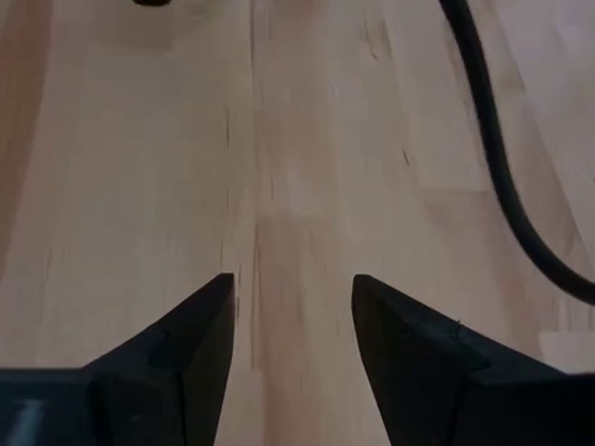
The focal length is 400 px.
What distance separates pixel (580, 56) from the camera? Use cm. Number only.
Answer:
30.9
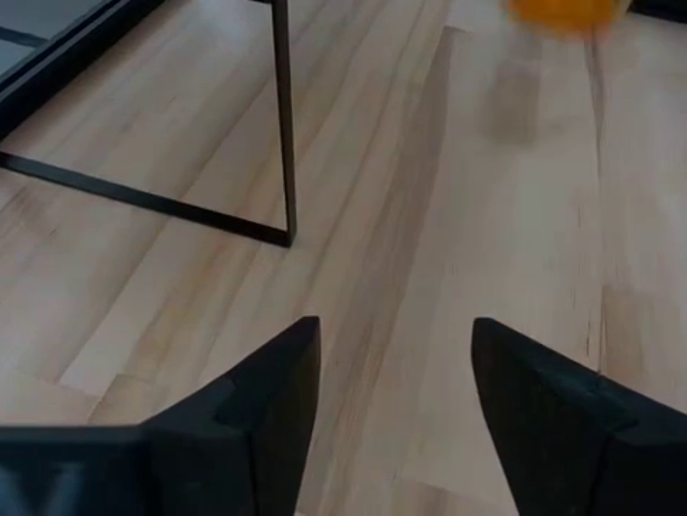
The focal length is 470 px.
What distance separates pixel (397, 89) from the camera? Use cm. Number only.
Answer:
36.4
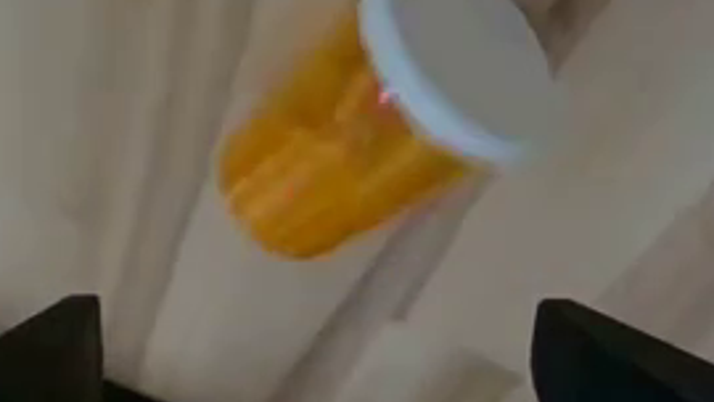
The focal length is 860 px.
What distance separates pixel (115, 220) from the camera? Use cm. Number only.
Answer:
26.4
